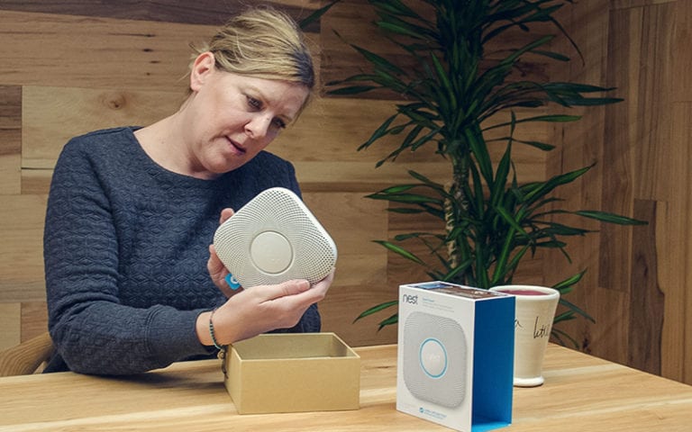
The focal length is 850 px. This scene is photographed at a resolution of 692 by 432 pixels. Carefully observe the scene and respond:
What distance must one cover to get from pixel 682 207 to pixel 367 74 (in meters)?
1.11

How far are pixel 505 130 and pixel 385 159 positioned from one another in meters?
0.63

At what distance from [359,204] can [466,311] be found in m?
1.85

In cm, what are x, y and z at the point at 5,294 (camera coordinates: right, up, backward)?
(-101, -24, -254)

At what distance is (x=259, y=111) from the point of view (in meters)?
1.66

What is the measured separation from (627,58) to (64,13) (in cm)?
186

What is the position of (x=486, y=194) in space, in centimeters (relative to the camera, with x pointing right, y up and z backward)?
(52, 8, -319)

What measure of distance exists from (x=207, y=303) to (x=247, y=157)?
1.01 feet

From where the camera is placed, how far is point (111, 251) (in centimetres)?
153

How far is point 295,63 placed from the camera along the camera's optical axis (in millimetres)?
1675

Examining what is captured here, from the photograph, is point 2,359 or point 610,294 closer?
point 2,359

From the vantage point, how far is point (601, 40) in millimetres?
3066

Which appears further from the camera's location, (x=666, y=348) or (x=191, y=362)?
(x=666, y=348)

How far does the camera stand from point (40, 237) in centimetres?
257

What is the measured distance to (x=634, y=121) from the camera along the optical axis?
2912 mm

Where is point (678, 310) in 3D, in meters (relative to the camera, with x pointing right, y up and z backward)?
(1.07, -0.30, -2.73)

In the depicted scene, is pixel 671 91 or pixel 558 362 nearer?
pixel 558 362

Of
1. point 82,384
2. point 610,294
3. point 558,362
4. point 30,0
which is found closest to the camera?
point 82,384

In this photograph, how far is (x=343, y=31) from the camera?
2.93m

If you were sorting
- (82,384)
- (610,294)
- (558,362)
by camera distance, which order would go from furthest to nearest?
(610,294) > (558,362) > (82,384)

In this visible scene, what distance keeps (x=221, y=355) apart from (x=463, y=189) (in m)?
1.53

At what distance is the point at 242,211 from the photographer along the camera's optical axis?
4.15 feet

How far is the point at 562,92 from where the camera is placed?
9.11 feet
